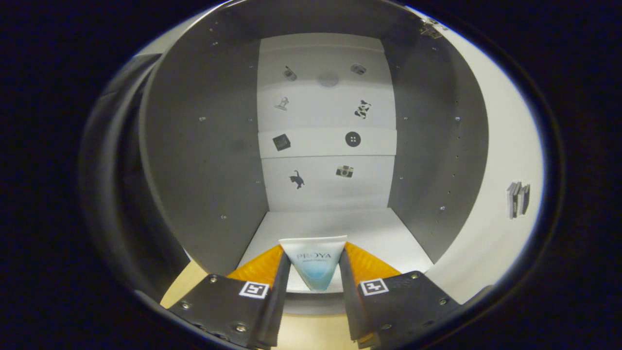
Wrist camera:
Along the viewing direction, how far away is the cabinet floor located at (336, 226) (inches)?
=> 13.9
Which is farther from the spot the photo was taken from, the back wall located at (326, 121) or the open cabinet located at (204, 160)?
=> back wall
What depth would a depth sensor at the camera report for the white cosmetic tube located at (315, 265) (inches)?
=> 4.6
Tell me how far into the scene the surface at (193, 245) sits, measured from the camera. [inches]
=> 5.3
Need the closer of the surface at (277, 161) and the surface at (305, 272) to the camera.
=> surface at (305, 272)
how far away is the surface at (334, 104) from the camera in this shot
[inches]
=> 13.6
In this picture, how far from the camera is the surface at (305, 150) (inches)?
=> 14.9
